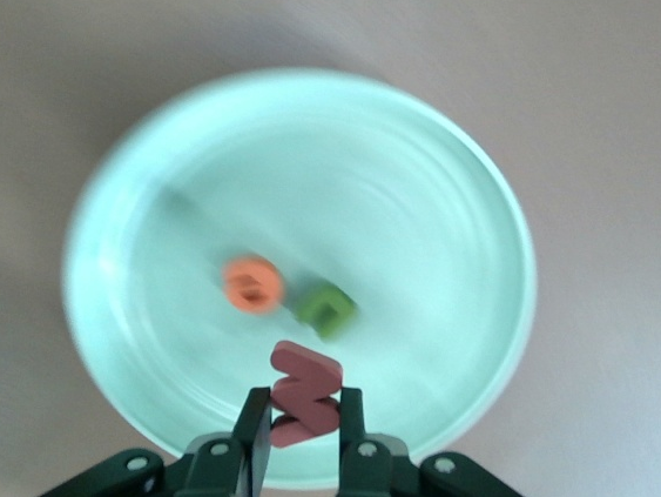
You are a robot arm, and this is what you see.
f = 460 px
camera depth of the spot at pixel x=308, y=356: 15.3 cm
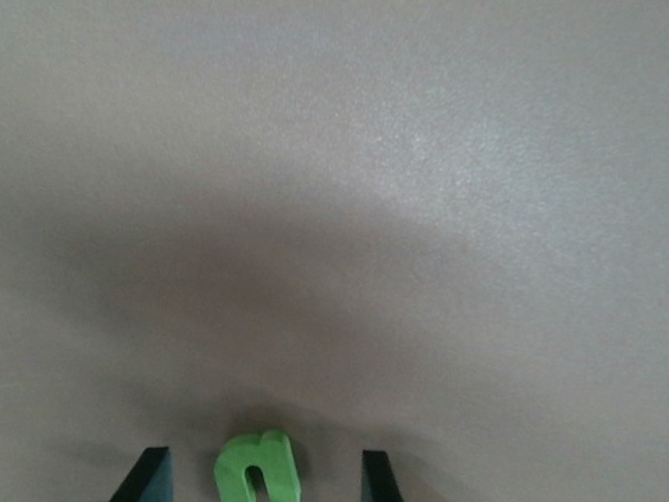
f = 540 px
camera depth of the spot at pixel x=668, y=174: 15.7 cm
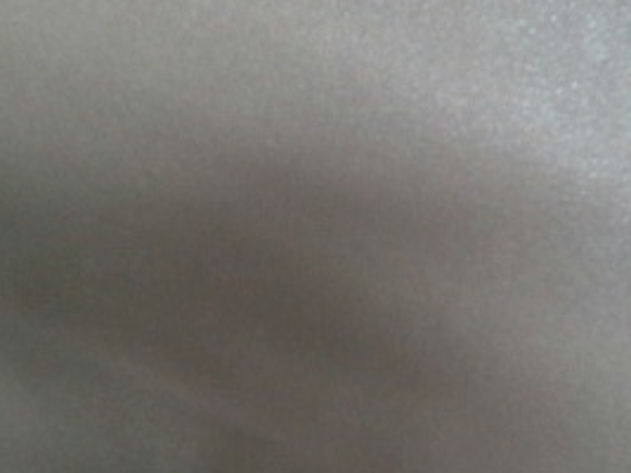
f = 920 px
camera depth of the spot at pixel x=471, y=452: 14.9 cm
